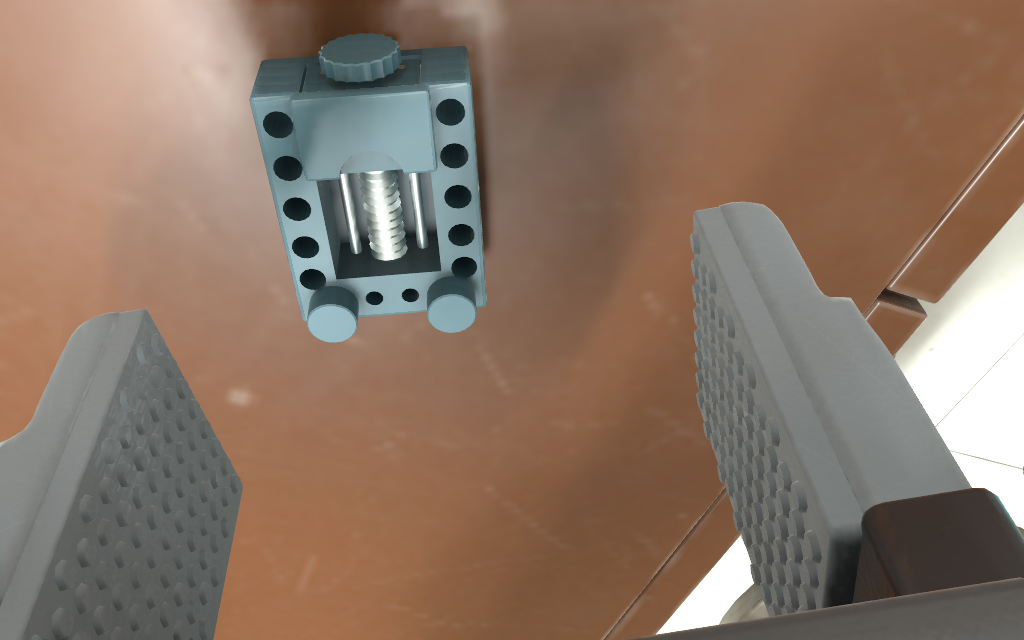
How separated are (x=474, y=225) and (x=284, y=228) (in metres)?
0.039

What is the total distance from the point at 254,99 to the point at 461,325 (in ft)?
0.209

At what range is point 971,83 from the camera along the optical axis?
199mm

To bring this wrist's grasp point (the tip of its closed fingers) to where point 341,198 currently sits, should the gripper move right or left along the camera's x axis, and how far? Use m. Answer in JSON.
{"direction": "left", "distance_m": 0.028}

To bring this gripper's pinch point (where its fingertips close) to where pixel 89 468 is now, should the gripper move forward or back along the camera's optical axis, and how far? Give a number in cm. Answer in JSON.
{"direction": "back", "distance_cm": 3.2}

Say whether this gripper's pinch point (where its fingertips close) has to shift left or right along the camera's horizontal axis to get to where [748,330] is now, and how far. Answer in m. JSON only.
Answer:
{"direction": "right", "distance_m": 0.035}

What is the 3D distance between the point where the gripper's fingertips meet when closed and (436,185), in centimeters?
6.3

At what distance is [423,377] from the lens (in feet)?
0.791

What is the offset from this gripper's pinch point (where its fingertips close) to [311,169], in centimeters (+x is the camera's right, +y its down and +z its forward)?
(-2.9, -3.5, 4.4)

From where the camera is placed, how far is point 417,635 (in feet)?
1.048

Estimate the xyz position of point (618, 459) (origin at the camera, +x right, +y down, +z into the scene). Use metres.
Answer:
(0.032, 0.042, 0.269)

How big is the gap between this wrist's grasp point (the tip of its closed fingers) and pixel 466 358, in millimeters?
107

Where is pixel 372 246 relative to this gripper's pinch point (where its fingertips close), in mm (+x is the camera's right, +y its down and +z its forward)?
(-21, -22, 68)

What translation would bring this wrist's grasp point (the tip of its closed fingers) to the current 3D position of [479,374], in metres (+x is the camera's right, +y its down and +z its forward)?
(0.001, 0.009, 0.111)

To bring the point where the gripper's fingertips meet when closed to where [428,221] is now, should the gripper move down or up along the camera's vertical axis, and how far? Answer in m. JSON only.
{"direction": "up", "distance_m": 0.028}

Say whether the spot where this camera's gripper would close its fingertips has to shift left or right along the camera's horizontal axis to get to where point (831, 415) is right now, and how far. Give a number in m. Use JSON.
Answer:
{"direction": "right", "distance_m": 0.040}

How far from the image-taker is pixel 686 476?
0.276 m

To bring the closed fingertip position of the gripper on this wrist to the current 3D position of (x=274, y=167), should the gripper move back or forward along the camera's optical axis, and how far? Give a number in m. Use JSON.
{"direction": "forward", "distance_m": 0.048}

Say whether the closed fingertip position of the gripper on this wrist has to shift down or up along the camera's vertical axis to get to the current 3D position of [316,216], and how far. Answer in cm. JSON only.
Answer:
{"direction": "up", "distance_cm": 2.7}

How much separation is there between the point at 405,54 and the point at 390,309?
0.056 meters
